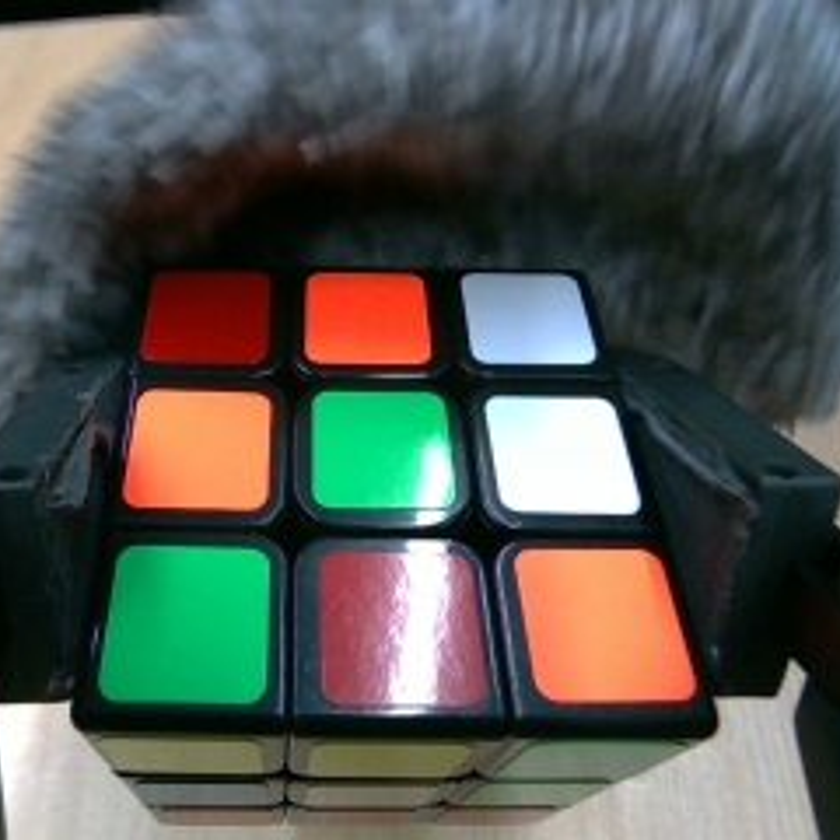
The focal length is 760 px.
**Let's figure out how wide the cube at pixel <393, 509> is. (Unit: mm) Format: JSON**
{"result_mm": 19}

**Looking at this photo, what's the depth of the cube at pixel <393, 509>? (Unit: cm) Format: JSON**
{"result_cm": 8.4}

